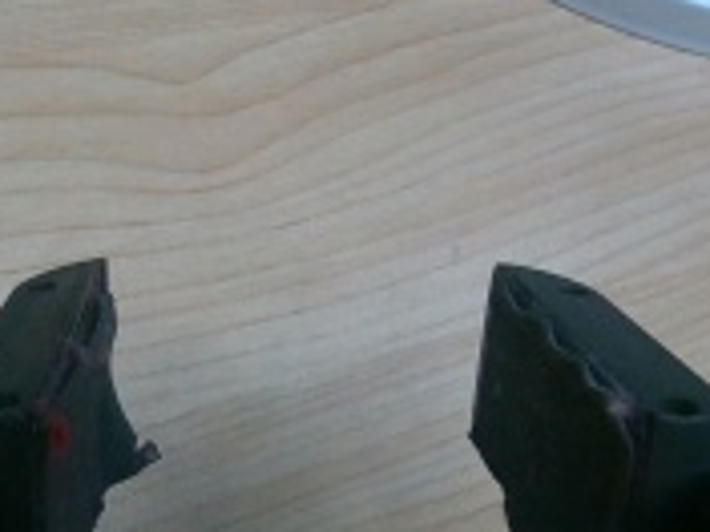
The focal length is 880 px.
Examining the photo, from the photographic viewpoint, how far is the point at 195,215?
16.4cm

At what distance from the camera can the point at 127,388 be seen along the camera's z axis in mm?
140

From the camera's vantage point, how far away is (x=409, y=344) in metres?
0.160

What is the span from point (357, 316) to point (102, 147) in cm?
6.0

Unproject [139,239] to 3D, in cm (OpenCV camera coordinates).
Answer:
(-4.0, -0.5, 15.8)

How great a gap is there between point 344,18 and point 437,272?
7.2 cm

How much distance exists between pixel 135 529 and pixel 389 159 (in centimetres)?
9.4

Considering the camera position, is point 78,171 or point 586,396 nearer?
point 586,396

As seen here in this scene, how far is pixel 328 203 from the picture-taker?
17.4 cm

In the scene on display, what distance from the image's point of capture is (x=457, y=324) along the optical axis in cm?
16.5

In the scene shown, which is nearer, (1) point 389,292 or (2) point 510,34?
(1) point 389,292

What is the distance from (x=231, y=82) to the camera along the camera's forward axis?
18.8 centimetres

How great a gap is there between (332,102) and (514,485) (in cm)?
11.3

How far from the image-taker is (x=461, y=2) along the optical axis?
8.77 inches

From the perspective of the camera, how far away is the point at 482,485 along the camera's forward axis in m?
0.147

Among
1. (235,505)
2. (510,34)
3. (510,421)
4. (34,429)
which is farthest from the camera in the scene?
(510,34)

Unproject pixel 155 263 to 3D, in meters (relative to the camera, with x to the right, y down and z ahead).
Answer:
(-0.036, 0.000, 0.156)

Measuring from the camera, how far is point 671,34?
0.229 m

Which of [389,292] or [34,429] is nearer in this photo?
[34,429]

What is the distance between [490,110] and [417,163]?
0.086 feet

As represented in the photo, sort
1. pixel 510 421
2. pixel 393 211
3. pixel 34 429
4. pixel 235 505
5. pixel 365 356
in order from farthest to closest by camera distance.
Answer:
pixel 393 211, pixel 365 356, pixel 235 505, pixel 510 421, pixel 34 429

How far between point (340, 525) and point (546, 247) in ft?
0.245

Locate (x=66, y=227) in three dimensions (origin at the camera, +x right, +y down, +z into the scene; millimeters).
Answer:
(-53, -7, 155)
